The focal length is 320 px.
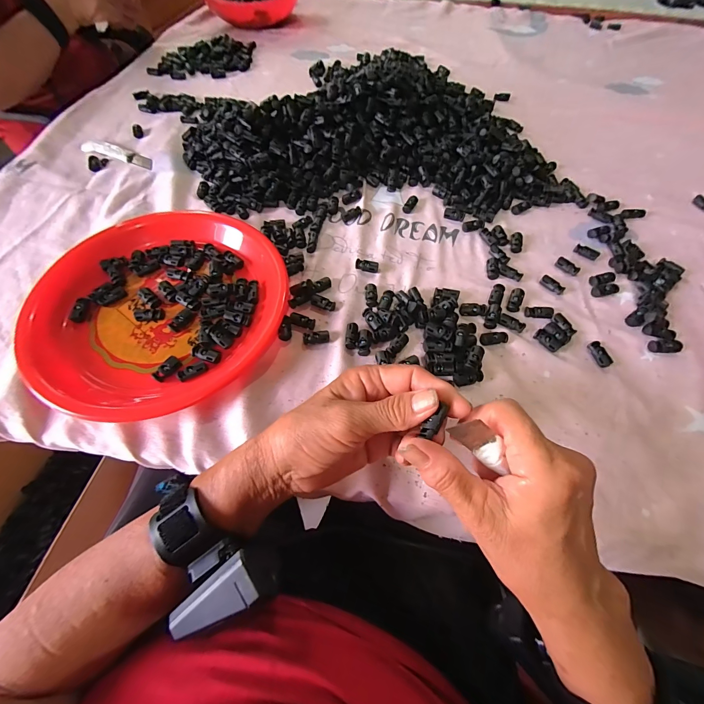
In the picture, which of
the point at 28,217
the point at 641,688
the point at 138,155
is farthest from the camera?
the point at 138,155

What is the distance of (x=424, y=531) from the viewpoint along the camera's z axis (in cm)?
29.7

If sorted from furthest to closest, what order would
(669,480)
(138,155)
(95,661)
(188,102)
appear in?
(188,102)
(138,155)
(669,480)
(95,661)

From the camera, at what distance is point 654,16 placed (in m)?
0.745

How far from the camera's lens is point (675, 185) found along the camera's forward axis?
0.465 m

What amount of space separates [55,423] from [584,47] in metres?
1.080

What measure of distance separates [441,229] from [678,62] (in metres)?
0.686

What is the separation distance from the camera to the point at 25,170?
0.455m

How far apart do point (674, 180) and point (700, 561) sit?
50.1 centimetres

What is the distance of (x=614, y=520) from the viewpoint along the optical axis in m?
0.266

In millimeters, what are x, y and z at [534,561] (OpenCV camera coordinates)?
(99, 113, 176)

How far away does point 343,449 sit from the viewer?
20.3 cm

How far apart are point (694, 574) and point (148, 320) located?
530 mm

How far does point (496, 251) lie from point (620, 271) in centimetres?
14.3

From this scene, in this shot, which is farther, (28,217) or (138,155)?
(138,155)

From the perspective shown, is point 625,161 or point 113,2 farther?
point 113,2

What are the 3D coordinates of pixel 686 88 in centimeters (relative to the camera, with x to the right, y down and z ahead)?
(61.2, -48.4, 59.5)

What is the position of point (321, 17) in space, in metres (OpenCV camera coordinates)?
(-0.071, -0.766, 0.743)

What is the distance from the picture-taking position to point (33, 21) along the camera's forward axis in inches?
21.51

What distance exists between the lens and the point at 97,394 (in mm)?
296

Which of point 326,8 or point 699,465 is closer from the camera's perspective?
point 699,465

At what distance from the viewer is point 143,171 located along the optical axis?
0.467 meters

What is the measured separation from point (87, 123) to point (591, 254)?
76.8 centimetres
